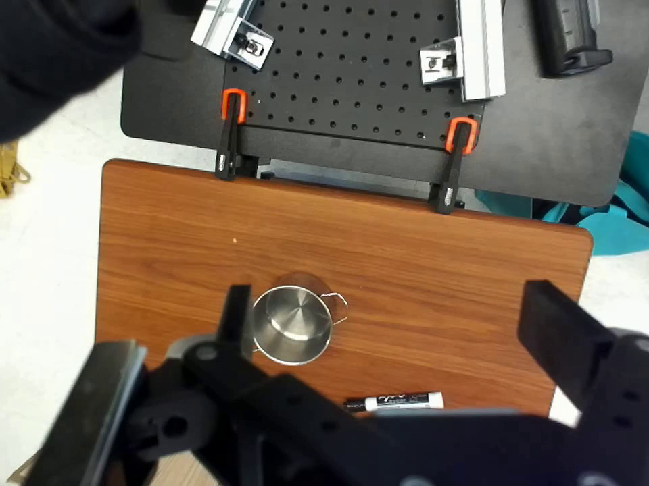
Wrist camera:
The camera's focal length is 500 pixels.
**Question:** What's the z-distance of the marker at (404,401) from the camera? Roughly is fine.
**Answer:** Roughly 62 cm.

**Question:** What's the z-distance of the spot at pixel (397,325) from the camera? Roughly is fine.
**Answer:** Roughly 61 cm.

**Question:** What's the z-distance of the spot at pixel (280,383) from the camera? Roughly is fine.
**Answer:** Roughly 10 cm.

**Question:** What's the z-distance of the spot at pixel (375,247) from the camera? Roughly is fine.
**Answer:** Roughly 60 cm.

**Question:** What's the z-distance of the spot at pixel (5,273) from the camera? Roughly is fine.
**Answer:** Roughly 158 cm.

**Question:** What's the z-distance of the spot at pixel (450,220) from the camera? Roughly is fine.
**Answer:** Roughly 58 cm.

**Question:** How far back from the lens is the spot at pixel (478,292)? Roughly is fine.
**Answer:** Roughly 59 cm.

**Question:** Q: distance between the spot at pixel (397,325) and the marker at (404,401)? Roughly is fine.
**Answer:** Roughly 10 cm.

